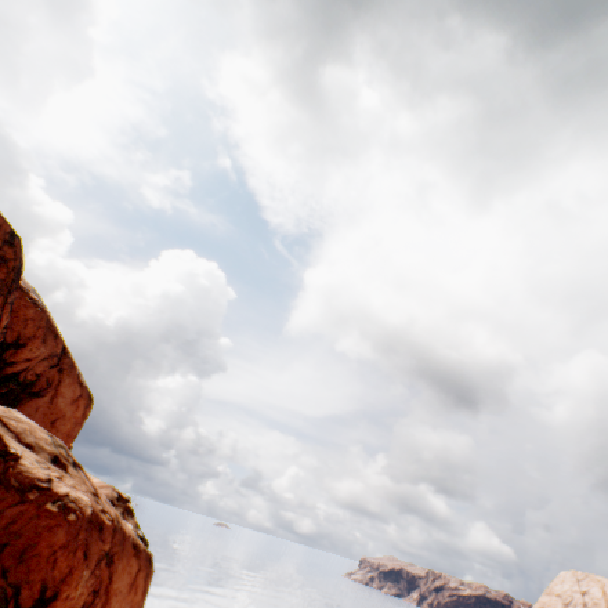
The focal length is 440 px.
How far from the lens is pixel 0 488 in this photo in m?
12.9

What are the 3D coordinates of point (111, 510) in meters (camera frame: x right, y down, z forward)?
(-8.39, 9.34, 20.10)

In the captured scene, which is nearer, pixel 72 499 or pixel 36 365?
pixel 72 499

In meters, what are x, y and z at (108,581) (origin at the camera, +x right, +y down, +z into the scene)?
(-8.03, 11.75, 18.74)

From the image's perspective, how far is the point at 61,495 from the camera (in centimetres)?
1457

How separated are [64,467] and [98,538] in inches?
128

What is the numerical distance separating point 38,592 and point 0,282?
9.10 metres

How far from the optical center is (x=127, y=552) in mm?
20631

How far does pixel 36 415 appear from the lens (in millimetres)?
29714

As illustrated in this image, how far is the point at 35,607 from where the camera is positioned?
42.2ft

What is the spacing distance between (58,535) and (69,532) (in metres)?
0.47

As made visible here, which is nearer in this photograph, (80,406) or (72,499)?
(72,499)

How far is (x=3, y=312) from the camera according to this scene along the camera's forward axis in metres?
15.1

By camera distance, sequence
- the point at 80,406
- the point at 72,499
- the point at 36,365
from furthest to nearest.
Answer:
the point at 80,406
the point at 36,365
the point at 72,499

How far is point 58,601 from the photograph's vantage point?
13.4 m

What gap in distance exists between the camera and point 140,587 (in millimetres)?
22037

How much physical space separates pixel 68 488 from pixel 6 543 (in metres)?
2.71

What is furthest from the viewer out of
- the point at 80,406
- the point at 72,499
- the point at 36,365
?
the point at 80,406

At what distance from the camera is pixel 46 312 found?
27.2 metres

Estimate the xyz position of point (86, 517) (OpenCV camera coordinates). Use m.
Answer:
(-6.96, 7.08, 14.81)

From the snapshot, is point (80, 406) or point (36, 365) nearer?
point (36, 365)

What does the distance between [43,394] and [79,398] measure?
4.14 m

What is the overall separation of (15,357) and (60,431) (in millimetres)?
8847
